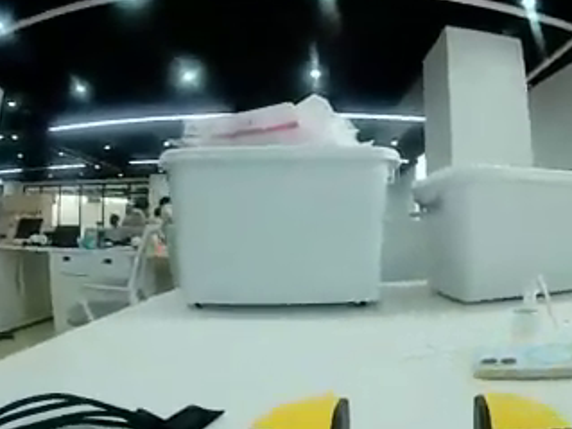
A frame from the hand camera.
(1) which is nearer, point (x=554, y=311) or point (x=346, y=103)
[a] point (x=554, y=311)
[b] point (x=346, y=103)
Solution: a
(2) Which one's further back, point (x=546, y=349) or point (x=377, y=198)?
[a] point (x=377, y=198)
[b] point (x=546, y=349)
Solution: a
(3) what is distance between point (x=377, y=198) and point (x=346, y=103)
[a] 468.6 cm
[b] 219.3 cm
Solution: a
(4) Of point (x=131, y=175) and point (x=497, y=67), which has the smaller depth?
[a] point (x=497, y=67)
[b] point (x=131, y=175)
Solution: a
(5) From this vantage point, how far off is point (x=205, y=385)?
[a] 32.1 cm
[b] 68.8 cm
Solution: a
